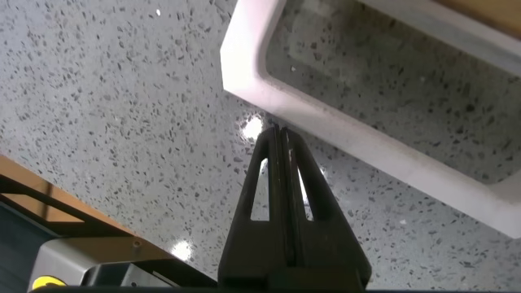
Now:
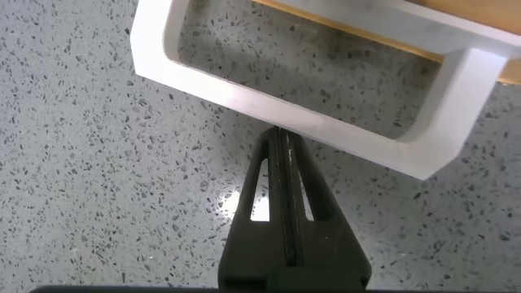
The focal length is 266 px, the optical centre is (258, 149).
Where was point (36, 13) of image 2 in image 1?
out of view
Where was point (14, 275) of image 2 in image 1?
[99, 36]
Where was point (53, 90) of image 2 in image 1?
out of view
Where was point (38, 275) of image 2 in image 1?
[131, 36]
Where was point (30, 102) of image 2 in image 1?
out of view
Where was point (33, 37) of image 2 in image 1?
out of view
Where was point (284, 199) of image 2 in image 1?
on the gripper
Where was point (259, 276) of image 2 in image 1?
on the gripper
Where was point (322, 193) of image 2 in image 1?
on the gripper
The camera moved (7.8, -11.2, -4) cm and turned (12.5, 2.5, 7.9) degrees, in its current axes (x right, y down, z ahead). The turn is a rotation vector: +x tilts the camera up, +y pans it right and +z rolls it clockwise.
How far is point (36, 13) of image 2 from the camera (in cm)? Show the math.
Same point in image 1: out of view, so can't triangulate
Depth by eye: about 16.6 cm
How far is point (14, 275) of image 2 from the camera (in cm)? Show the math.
Same point in image 1: (99, 36)
Lens distortion: small
Corrected for the turn = (99, 36) rotated by (-12.5, -2.5, -7.9) degrees = (83, 120)
Disparity in y = 120 - 275 = -155 px
Pixels from centre = 120 - 149 = -29 px
Depth = (focal length * move down - pixels from centre * move ahead) / disparity = (266 * (-11.2) - (-29) * (-4)) / (-155) = (-2979.2 - 116) / (-155) = -3095.2 / (-155) = 20.0 cm
